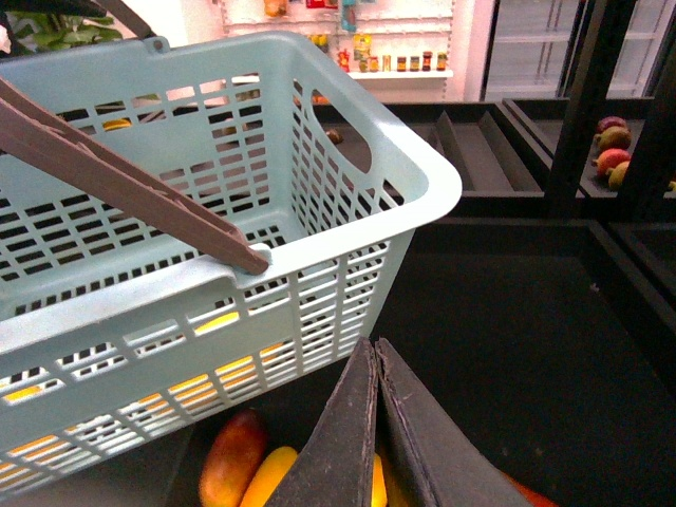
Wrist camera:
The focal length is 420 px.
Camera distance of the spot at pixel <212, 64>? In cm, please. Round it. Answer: Looks like 38 centimeters.
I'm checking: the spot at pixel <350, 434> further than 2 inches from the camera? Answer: Yes
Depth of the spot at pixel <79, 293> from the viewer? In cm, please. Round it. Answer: 43 centimeters, roughly.
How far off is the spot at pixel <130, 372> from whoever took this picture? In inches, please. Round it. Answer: 9 inches, roughly.
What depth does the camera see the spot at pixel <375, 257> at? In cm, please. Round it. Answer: It's 25 centimeters away.
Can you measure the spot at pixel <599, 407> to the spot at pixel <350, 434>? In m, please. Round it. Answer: Roughly 0.60 meters in a straight line.
